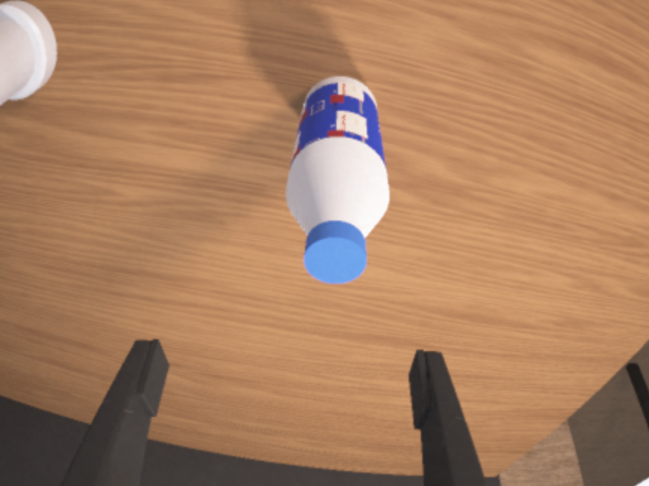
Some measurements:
- Estimate the camera's range to the bottle located at (x=337, y=177). (Unit: cm) Number only.
= 23.0
- Tell me the distance from the camera to the point at (x=211, y=185). (Unit: cm) Number only.
= 40.3
- between the point at (x=232, y=278) and the point at (x=274, y=189) which is further from camera
= point at (x=232, y=278)
